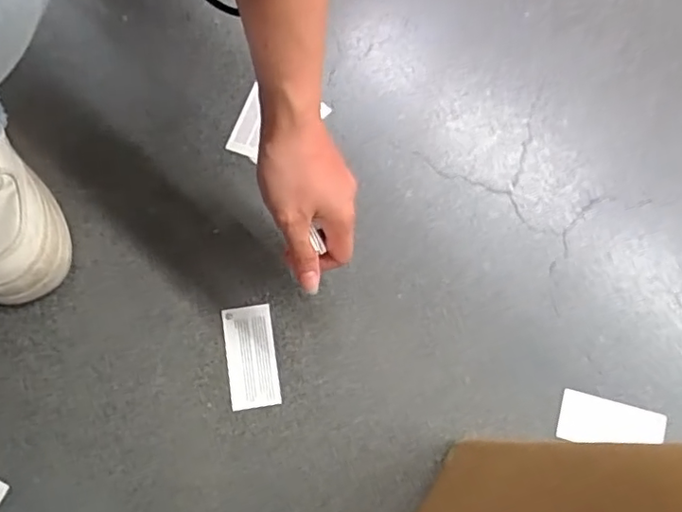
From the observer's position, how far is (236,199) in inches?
20.50

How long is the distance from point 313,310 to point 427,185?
0.151 m

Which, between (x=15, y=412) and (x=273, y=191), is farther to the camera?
(x=15, y=412)

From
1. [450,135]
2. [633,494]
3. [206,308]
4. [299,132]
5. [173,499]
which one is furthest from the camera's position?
[450,135]

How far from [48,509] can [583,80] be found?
0.588 m

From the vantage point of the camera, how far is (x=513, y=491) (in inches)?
9.42

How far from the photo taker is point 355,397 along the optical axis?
0.465 metres

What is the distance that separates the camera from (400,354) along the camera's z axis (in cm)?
47.5

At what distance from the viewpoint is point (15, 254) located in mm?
452

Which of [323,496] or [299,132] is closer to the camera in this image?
[299,132]

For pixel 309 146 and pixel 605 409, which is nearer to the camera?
pixel 309 146

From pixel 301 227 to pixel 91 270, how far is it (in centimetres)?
22.1

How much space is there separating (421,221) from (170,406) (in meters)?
0.263

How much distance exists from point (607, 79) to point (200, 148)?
38.0 cm

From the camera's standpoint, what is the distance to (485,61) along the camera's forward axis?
561mm

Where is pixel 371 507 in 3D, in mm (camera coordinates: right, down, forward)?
(24, 198, 437)

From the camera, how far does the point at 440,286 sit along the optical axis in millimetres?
493

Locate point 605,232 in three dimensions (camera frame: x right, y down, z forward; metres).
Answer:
(0.231, -0.020, 0.508)

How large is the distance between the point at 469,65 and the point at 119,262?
36.5cm

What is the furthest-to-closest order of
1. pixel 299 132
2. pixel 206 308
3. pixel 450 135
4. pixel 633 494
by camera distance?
pixel 450 135 > pixel 206 308 > pixel 299 132 > pixel 633 494

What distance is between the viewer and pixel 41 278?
0.468 meters

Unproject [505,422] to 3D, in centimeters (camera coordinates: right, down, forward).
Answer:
(13.4, 13.6, 45.9)

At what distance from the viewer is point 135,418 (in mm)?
460
